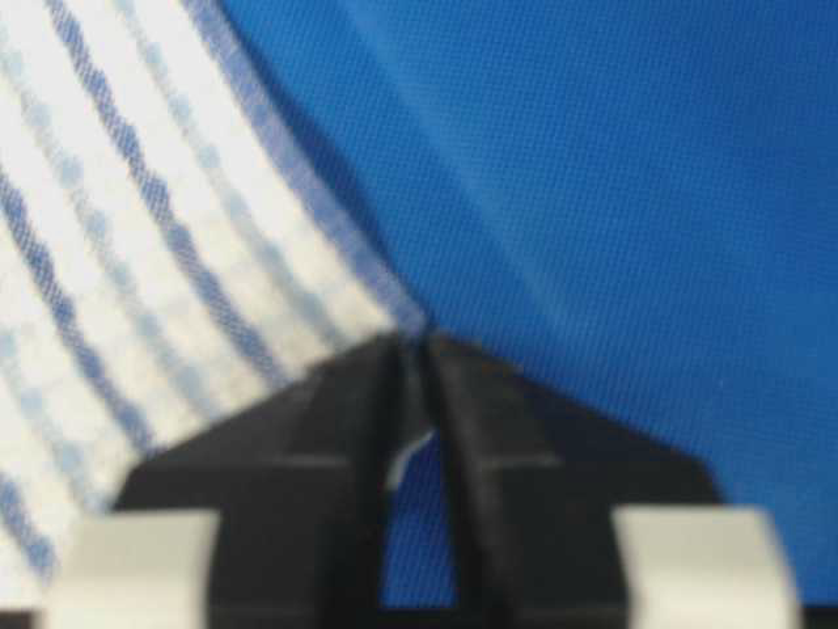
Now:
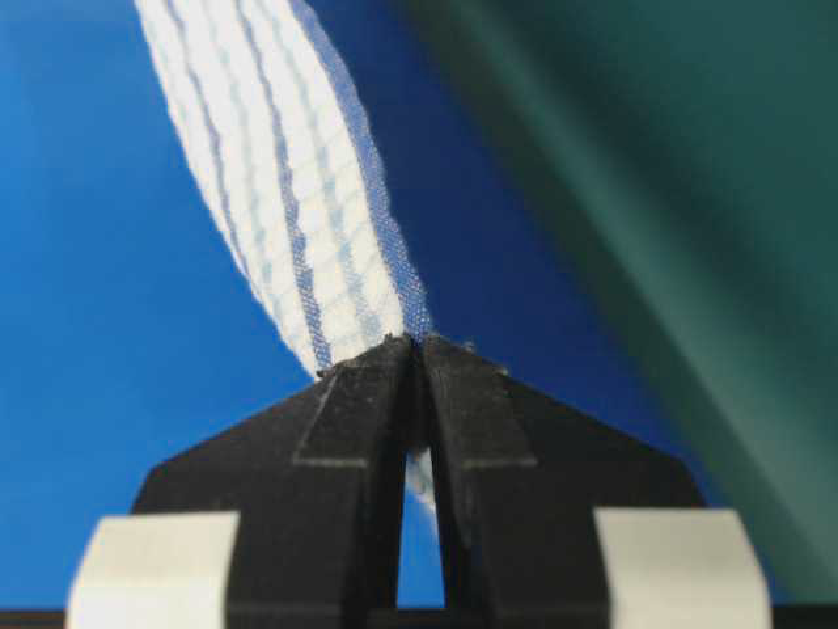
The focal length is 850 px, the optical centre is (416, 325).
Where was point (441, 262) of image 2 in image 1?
out of view
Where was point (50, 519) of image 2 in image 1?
out of view
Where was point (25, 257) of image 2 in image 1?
out of view
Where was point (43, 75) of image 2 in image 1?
out of view
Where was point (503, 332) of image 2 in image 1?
out of view
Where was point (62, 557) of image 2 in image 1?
out of view
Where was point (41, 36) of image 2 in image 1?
out of view
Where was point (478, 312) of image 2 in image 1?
out of view
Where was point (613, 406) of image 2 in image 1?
out of view
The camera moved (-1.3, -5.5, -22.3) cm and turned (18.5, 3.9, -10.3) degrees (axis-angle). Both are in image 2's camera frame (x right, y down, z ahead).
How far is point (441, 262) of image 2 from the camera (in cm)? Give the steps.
In image 1: out of view, so can't triangulate
Depth ≈ 44.5 cm
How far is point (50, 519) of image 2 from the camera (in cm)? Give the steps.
In image 1: out of view, so can't triangulate
Depth ≈ 37.2 cm
